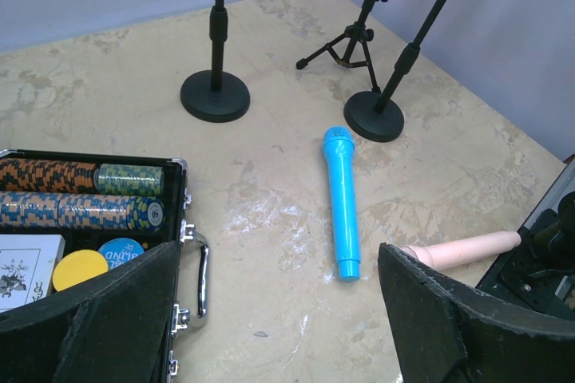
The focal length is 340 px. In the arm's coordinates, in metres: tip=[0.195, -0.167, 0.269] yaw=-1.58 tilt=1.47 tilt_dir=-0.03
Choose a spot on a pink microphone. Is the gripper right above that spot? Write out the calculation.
Pink microphone: pixel (444, 255)
Where the gripper would land: (235, 360)
Gap right in the image ~ 0.251 m
Gap up in the image ~ 0.125 m
Image right, in the arm's axes = (cos(yaw), sin(yaw)) = (cos(-1.58), sin(-1.58)) = (-0.009, -1.000)
Image up, in the arm's axes = (-sin(yaw), cos(yaw)) = (1.000, -0.009)
Move = gap right * image right + gap up * image up = 0.251 * (-0.009, -1.000) + 0.125 * (1.000, -0.009) = (0.123, -0.252) m
Target = tip + move = (0.195, -0.167) + (0.123, -0.252) = (0.318, -0.419) m
Distance to move = sqrt(0.123**2 + (-0.252)**2) = 0.280 m
Lined up (within 0.02 m)? 0.280 >= 0.02, so no
